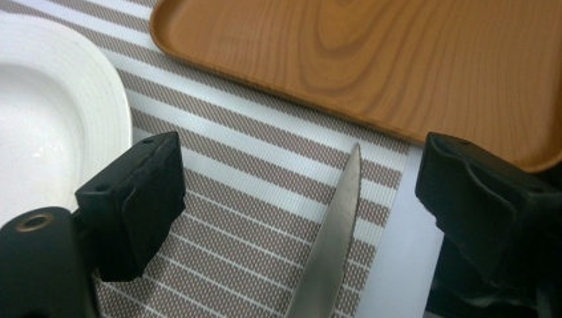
Q1. Which is the closer of the two, the surface at x=114, y=272 or the tray at x=397, y=59? Answer in a sentence.
A1. The nearer to the camera, of the surface at x=114, y=272 and the tray at x=397, y=59, is the surface at x=114, y=272.

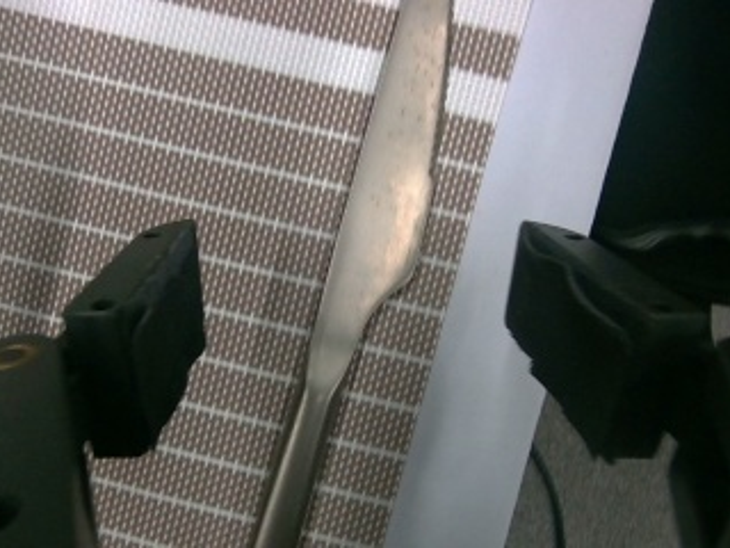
Q2. Which is the closer of the two, the surface at x=222, y=343 or the surface at x=153, y=313? Answer in a sentence.
A2. The nearer to the camera, of the surface at x=222, y=343 and the surface at x=153, y=313, is the surface at x=153, y=313.

